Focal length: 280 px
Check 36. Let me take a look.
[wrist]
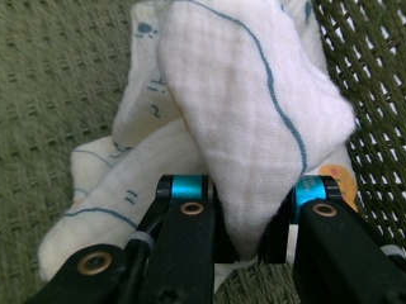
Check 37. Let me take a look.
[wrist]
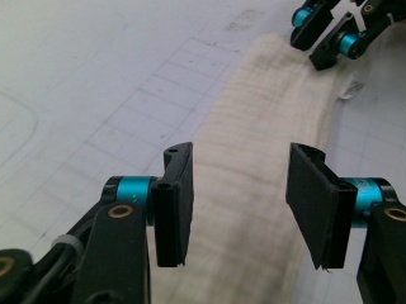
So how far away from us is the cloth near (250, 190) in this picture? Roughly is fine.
0.17 metres

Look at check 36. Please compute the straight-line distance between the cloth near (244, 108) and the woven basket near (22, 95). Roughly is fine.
0.16 metres

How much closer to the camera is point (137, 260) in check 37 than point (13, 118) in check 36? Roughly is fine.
0.12 metres

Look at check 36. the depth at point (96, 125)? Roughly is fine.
0.18 metres

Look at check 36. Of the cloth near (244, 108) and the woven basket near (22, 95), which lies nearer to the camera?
the cloth

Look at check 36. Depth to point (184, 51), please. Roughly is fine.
0.08 metres

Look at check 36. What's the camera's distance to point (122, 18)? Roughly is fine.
0.20 metres

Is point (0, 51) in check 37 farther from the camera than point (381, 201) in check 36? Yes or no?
yes

